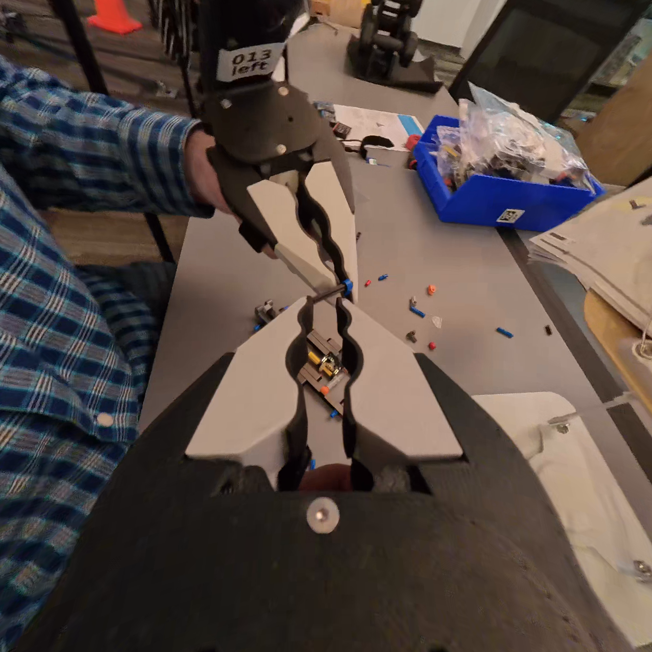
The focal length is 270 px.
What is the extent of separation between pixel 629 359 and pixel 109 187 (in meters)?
0.456

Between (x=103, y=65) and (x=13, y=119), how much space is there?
287.6 cm

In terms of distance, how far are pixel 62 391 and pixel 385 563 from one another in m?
0.196

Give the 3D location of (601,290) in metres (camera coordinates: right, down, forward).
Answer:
(0.222, -0.029, 0.221)

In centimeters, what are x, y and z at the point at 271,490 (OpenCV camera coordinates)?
(-1.1, 3.4, 5.7)

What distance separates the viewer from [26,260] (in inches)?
6.48

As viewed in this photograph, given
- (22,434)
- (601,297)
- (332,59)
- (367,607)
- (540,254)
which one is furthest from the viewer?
(332,59)

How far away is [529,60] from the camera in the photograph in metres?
1.014

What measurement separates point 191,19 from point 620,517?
78.87 inches

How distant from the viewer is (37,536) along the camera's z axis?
0.164 meters

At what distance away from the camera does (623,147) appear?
2288 millimetres

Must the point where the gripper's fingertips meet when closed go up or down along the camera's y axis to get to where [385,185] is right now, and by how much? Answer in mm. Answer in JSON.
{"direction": "up", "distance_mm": 278}

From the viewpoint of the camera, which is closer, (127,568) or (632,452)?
(127,568)

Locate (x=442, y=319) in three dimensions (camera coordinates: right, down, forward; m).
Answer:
(0.173, -0.010, 0.406)

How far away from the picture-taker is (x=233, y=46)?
14.1 cm

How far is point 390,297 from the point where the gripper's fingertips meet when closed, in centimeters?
27.7

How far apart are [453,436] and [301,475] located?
0.237 metres

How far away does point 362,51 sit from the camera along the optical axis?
2.818 ft

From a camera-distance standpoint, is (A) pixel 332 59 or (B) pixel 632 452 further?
(A) pixel 332 59

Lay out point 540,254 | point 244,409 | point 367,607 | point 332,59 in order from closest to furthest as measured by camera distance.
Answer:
point 367,607 → point 244,409 → point 540,254 → point 332,59

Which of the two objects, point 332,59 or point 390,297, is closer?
point 390,297

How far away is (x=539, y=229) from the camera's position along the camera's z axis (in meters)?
0.576

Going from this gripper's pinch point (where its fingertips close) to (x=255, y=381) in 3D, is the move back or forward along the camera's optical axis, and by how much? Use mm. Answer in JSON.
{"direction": "back", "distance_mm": 70}

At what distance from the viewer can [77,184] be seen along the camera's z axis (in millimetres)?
260

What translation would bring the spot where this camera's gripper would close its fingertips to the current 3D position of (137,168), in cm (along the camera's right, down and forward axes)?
(-16.8, -12.5, 9.1)

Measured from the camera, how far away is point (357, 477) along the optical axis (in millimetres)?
248

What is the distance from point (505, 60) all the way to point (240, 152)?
4.862ft
